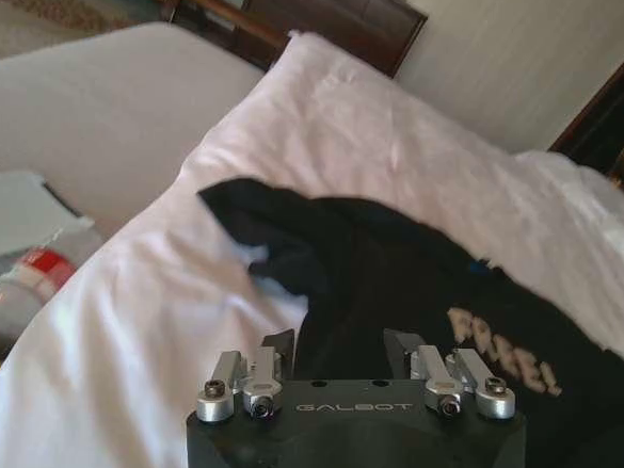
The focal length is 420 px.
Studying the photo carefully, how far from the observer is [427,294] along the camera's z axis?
49.8 cm

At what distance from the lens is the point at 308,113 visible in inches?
34.91

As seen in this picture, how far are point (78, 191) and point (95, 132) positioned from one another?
7.63 inches

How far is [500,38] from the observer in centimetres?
327.4

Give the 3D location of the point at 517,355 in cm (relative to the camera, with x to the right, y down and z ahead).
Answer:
(24.4, 14.4, 48.8)

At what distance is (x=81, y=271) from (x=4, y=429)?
0.164 metres

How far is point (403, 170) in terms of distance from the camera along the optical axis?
84.9 centimetres

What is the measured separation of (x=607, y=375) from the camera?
1.675ft

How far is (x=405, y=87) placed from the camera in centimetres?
352.3

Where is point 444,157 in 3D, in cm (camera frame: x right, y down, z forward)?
(34.4, -19.9, 109.2)

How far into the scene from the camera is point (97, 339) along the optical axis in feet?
0.950

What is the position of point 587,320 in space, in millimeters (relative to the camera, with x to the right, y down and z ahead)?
(494, 155, 736)

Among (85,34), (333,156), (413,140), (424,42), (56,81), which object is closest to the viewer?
(333,156)

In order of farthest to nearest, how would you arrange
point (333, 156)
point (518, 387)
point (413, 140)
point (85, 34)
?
point (85, 34), point (413, 140), point (333, 156), point (518, 387)

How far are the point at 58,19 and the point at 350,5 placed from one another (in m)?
1.742

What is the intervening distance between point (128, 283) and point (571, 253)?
95.8 cm

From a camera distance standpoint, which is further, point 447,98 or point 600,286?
point 447,98

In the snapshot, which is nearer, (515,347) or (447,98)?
(515,347)

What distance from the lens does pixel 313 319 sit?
391mm

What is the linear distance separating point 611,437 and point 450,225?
393mm

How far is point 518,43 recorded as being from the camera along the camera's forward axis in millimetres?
3273

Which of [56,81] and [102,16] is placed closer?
[56,81]

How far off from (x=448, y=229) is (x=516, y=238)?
0.767 feet
